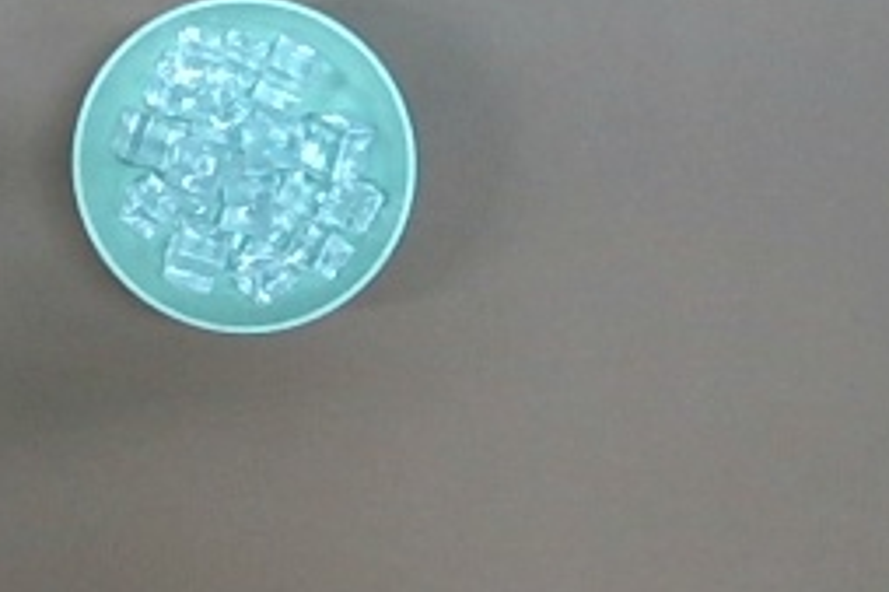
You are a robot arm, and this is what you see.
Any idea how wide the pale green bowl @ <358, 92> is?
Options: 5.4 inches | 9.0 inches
5.4 inches
